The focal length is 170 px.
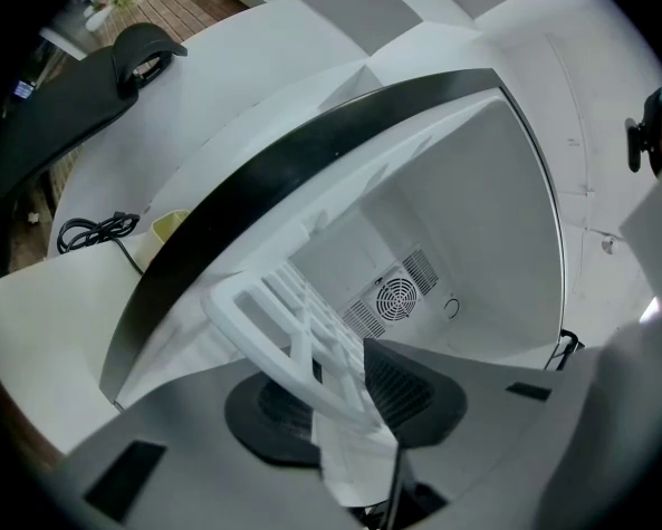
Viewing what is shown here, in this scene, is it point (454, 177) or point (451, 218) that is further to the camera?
point (451, 218)

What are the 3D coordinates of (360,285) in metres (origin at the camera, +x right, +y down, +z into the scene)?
(0.047, 0.033, 0.272)

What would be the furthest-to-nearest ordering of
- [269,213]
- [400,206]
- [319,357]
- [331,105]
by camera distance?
[331,105]
[400,206]
[319,357]
[269,213]

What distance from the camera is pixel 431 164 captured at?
17.1 centimetres

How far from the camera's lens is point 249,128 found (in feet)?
1.103

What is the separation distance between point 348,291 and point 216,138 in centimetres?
43.7

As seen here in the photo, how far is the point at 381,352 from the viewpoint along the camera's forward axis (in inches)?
3.38

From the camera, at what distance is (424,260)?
278 millimetres

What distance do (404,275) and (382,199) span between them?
0.135 m

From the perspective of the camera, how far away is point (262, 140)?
0.406 meters

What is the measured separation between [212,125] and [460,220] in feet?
1.631

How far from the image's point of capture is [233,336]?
53 mm

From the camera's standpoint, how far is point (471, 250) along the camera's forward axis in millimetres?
210

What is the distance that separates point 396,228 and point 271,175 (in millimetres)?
252

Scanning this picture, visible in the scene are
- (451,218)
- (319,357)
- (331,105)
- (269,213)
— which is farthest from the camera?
(331,105)

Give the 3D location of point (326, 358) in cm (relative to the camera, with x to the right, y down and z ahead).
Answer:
(-0.3, 5.7, 9.6)

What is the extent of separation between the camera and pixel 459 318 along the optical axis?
11.97 inches

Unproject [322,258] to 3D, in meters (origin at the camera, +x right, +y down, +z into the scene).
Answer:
(-0.014, -0.010, 0.262)

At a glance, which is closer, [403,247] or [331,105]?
[403,247]

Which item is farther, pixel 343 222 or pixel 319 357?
pixel 343 222

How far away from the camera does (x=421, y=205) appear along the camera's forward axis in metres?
0.239

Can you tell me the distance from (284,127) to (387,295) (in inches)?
21.53

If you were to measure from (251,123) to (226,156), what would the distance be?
11.3 cm
